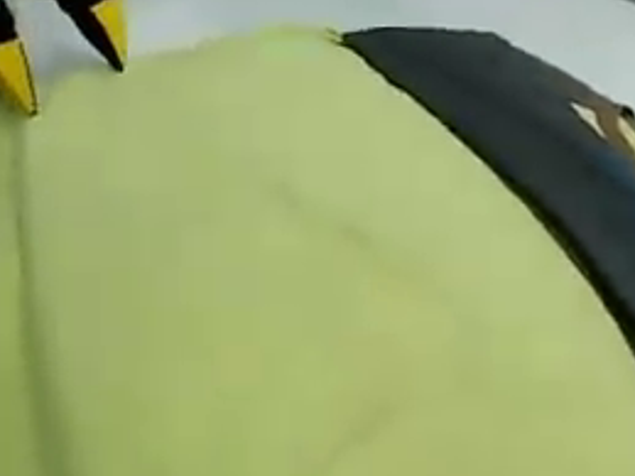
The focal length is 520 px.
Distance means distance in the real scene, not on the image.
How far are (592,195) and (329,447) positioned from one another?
0.200m

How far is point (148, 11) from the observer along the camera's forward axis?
382 millimetres

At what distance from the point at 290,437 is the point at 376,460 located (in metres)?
0.026

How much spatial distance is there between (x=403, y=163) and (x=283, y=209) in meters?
0.068

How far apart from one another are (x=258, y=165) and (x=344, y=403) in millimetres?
118

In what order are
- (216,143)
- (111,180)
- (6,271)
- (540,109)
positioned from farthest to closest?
(540,109), (216,143), (111,180), (6,271)

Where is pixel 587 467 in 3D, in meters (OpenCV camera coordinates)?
(0.093, 0.068, 0.144)

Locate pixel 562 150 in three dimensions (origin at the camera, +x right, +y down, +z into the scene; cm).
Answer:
(14.1, -5.8, 27.5)

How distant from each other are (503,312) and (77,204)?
175 millimetres

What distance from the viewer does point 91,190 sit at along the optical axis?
0.209 meters

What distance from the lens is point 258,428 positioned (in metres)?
0.140

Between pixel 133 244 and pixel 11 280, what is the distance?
50 mm

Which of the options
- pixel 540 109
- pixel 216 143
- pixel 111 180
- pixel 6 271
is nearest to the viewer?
pixel 6 271

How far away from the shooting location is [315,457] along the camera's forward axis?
0.136 meters

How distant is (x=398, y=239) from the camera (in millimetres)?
204

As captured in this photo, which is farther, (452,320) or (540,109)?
(540,109)

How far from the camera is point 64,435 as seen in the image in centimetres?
13.0

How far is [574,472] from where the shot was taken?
0.142 meters

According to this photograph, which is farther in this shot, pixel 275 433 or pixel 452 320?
pixel 452 320

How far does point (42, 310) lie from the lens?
0.162 metres

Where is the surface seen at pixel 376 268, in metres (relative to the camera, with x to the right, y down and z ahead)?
(0.022, 0.011, 0.191)

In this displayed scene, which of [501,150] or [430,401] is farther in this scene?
[501,150]

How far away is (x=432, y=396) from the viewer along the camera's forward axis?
15.5 cm
